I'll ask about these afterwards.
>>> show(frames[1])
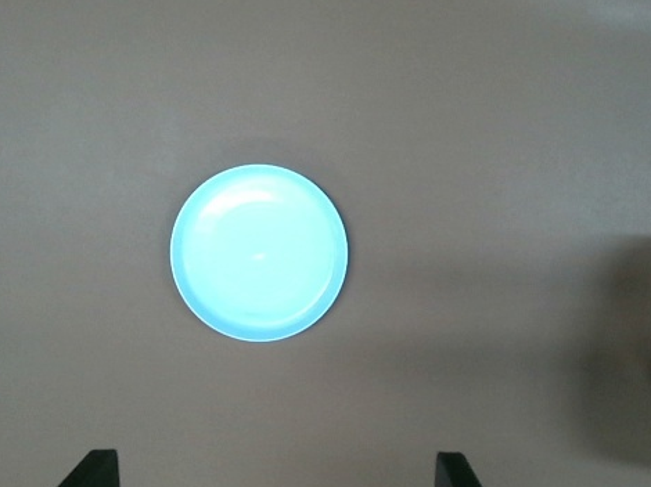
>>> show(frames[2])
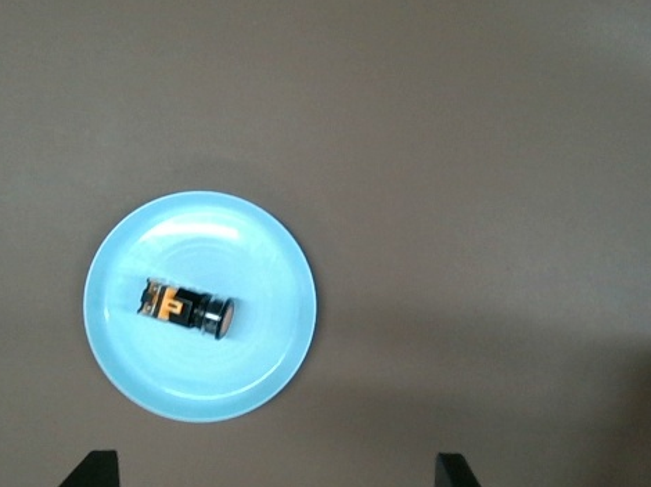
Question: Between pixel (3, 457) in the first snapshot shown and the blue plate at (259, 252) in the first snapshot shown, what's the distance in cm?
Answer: It comes to 38.0 cm.

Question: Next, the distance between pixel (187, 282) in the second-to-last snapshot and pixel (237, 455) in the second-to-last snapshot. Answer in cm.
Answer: Roughly 20.4 cm in a straight line.

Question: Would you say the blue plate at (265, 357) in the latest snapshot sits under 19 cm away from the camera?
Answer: No

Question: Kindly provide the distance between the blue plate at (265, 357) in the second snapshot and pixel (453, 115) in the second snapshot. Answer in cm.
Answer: 25.7 cm or so.

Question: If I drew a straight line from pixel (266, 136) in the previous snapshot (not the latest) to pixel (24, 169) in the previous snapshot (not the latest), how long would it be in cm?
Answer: My estimate is 26.5 cm.

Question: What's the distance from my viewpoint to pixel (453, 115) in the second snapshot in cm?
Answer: I'd estimate 46.1 cm.

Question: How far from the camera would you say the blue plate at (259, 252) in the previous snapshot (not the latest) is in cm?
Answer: About 57.5 cm.

